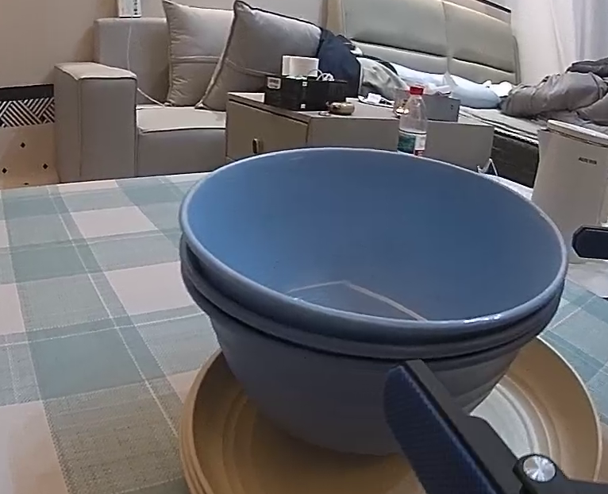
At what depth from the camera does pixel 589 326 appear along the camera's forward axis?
393 mm

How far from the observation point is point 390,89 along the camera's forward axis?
6.175 ft

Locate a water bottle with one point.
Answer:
(415, 124)

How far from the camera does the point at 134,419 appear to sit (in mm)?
233

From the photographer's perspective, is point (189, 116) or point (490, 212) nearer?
point (490, 212)

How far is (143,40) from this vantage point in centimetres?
185.5

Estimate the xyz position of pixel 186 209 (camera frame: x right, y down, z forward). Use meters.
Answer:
(-0.047, -0.015, 0.189)

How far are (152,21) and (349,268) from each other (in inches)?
77.21

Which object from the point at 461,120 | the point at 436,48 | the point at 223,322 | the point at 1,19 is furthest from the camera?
the point at 436,48

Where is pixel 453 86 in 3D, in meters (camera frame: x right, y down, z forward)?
(0.451, -0.444, 1.313)

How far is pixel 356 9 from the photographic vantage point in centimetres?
242.0

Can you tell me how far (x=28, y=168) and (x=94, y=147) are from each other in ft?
2.680

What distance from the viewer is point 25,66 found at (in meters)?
1.740

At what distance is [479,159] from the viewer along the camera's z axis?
140.7 cm

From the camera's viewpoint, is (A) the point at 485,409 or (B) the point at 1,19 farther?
(B) the point at 1,19

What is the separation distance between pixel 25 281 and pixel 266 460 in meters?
0.249

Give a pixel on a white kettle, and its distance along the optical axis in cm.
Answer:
[582,179], 73.4 cm

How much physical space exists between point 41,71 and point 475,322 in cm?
217.1

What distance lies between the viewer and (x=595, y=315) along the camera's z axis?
16.31 inches
